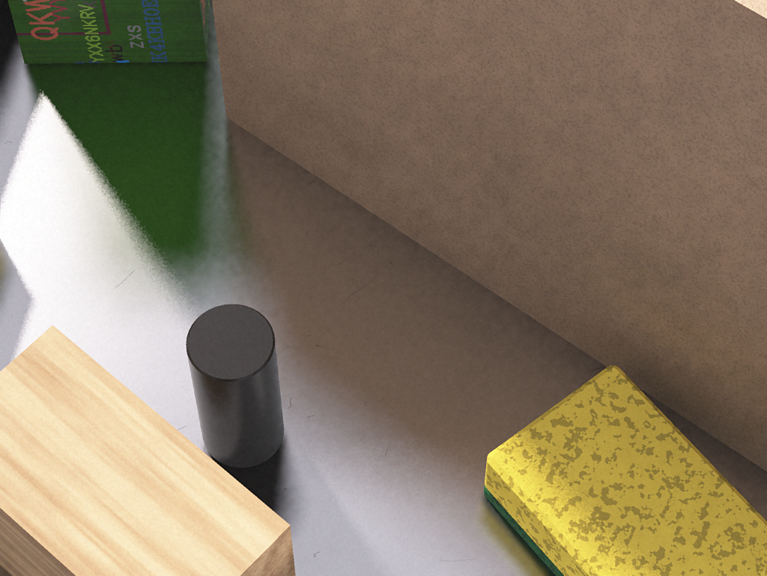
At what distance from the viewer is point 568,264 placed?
67.2 cm

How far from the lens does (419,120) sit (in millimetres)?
667

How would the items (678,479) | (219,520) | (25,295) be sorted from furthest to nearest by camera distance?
(25,295) > (678,479) > (219,520)

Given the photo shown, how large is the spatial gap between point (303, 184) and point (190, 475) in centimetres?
17.6

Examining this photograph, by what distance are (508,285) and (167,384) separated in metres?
0.128

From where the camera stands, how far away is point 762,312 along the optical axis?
2.015 ft

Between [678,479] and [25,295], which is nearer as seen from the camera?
[678,479]

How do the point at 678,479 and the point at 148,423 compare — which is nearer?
the point at 148,423

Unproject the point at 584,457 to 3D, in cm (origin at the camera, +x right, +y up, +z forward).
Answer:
(6.7, -5.6, 65.7)

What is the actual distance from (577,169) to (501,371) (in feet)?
0.358

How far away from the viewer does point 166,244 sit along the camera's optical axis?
73.4cm

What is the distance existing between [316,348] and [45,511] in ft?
0.481

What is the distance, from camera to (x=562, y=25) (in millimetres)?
572

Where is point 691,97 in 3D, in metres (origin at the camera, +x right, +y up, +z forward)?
(0.087, 0.054, 0.556)

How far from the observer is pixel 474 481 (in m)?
0.685

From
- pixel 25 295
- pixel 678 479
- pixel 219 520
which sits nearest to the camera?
pixel 219 520

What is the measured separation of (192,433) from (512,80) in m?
0.179

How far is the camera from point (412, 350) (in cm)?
71.1

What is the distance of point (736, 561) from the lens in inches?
25.14

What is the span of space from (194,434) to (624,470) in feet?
0.500

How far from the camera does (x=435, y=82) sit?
2.106 ft

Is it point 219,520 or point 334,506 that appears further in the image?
point 334,506

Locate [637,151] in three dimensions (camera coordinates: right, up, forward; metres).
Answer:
(0.077, 0.041, 0.595)
